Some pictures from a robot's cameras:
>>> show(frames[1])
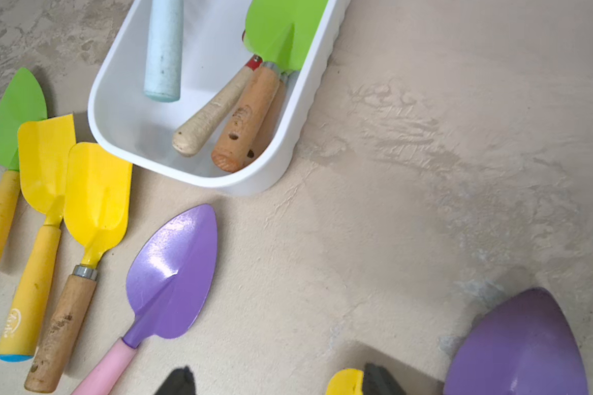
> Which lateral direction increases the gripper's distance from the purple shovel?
Right
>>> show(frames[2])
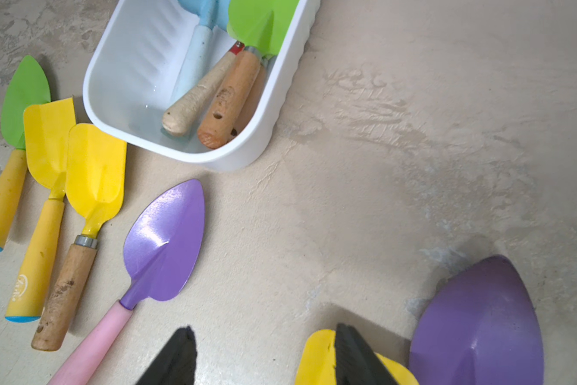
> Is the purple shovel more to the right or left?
Left
